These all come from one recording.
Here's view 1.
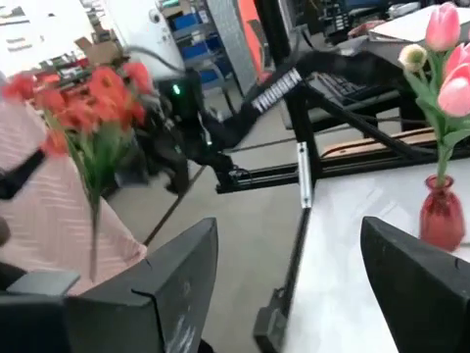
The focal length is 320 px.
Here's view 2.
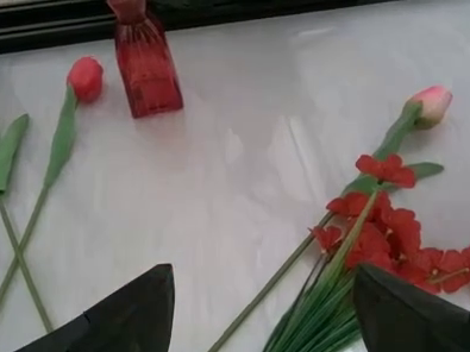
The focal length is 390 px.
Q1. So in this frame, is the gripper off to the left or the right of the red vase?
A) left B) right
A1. B

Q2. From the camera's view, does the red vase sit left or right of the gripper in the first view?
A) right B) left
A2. A

